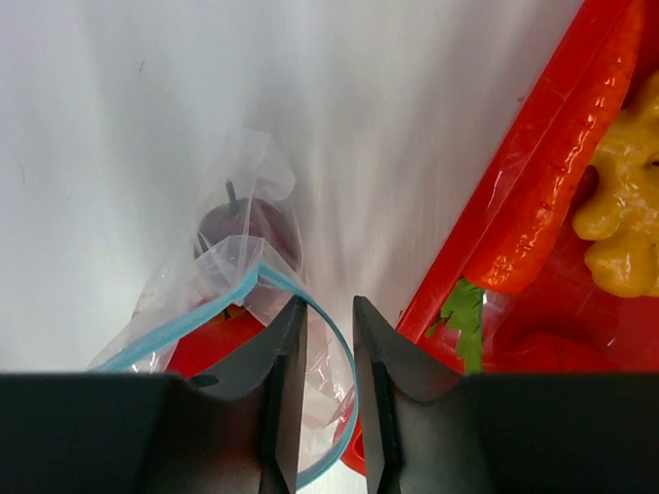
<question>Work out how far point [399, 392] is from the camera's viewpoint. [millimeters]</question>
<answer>65 millimeters</answer>
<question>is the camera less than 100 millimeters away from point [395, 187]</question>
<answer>No</answer>
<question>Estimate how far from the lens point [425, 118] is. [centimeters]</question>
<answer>23.7 centimeters</answer>
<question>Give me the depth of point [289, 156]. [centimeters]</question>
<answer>26.6 centimeters</answer>
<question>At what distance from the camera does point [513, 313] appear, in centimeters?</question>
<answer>25.5 centimeters</answer>
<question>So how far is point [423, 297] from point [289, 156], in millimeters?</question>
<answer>134 millimeters</answer>
